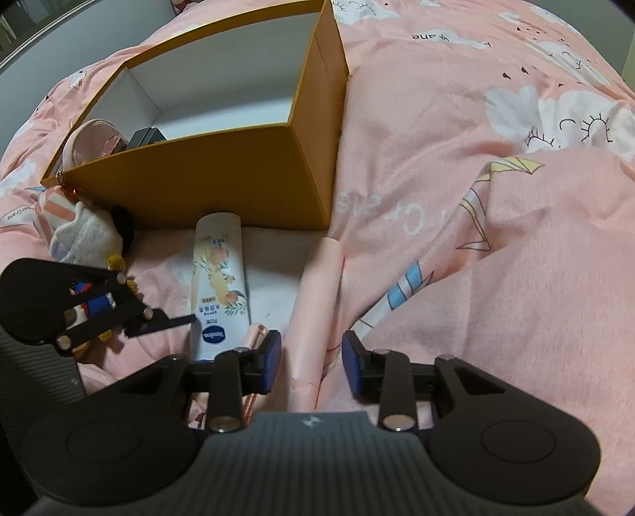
proximity winner the spot at 385,211 vs the spot at 301,193: spot at 301,193
the spot at 397,136 depth estimate (m): 0.23
shallower of the spot at 253,300 and the spot at 417,272: spot at 417,272
the spot at 351,351 or the spot at 76,158 nearer camera: spot at 351,351
